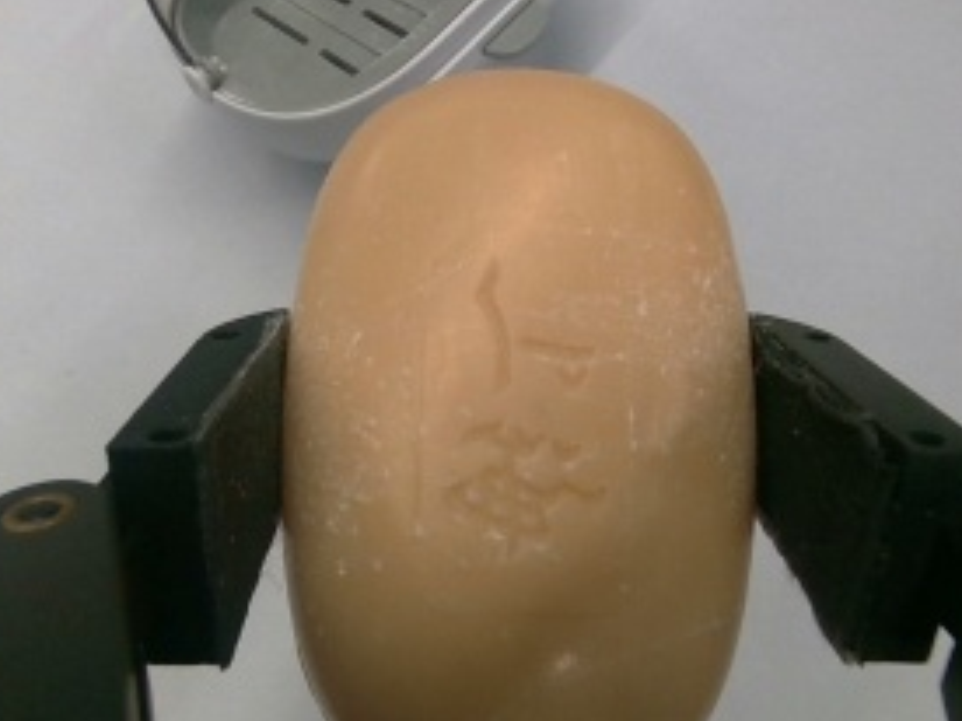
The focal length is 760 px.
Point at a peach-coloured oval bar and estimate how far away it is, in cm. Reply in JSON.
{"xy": [519, 369], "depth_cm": 8.5}
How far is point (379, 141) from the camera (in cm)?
10.1
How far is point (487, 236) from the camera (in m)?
0.09
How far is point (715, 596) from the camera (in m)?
0.09
